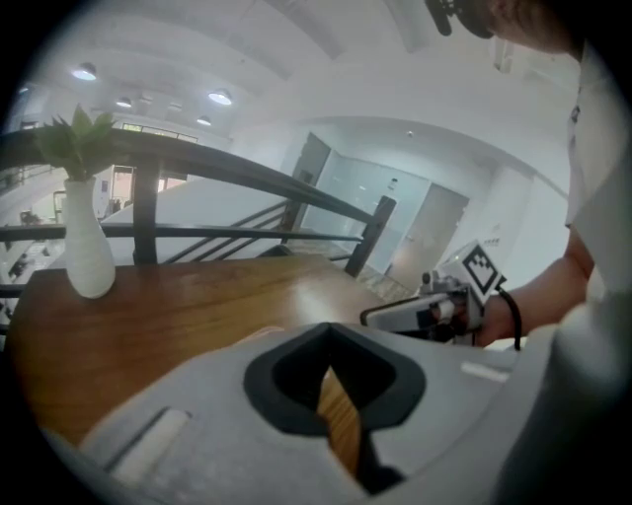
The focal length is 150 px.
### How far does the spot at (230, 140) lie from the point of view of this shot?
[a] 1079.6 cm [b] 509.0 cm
[b]

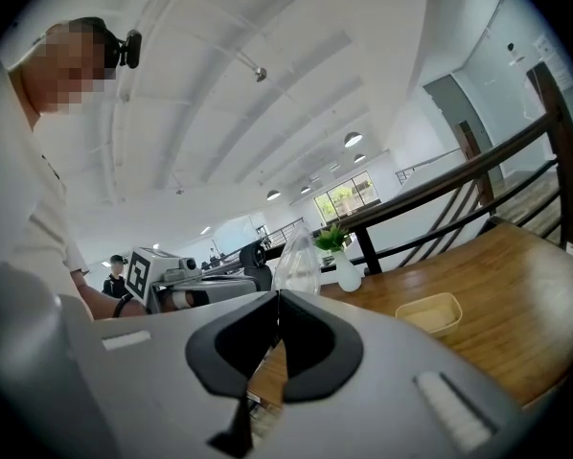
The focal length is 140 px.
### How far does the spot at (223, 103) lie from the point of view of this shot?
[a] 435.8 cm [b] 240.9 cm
[b]

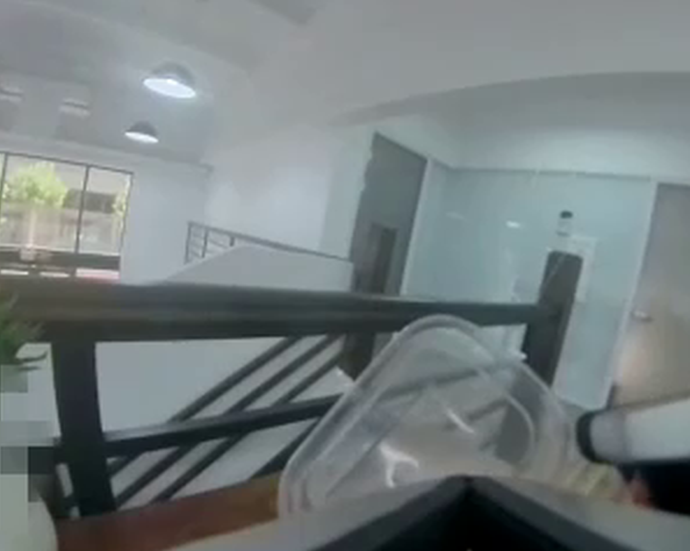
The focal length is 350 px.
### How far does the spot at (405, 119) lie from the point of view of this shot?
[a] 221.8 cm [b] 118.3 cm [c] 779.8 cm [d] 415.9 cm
[d]

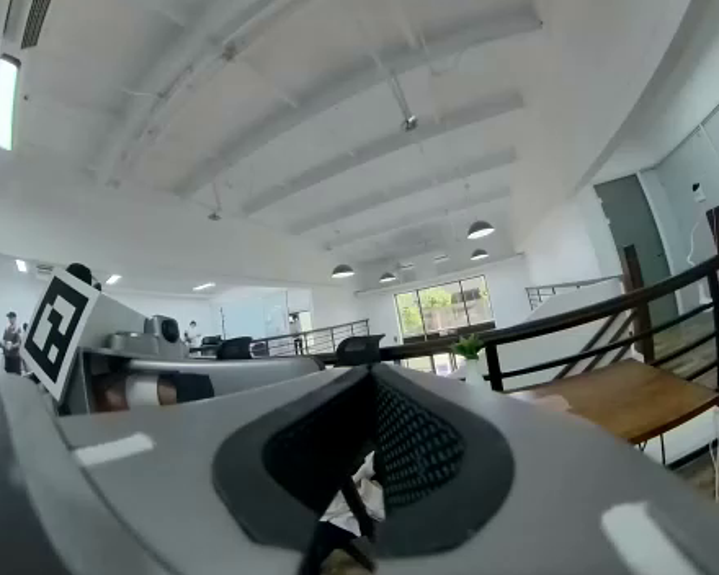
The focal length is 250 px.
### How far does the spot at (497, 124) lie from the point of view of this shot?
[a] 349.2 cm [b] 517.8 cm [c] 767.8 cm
[a]

